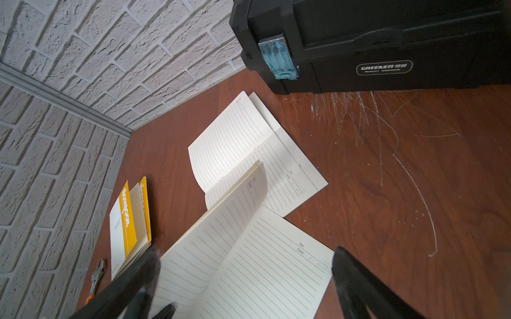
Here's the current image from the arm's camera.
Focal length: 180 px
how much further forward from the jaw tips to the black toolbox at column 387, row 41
Depth-wise, along the approach, the black toolbox at column 387, row 41 lies in front of the fingers by 0.16 metres.

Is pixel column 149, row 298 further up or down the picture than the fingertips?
In the picture, pixel column 149, row 298 appears further down.

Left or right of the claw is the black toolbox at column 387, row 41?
In the photo, the black toolbox at column 387, row 41 is found to the right of the gripper.

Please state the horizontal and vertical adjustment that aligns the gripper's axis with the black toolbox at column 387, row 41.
Aligning the claw with the black toolbox at column 387, row 41 in the end effector's frame takes 0.14 metres right and 0.11 metres up.

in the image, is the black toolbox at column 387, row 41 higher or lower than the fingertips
The black toolbox at column 387, row 41 is higher in the image.

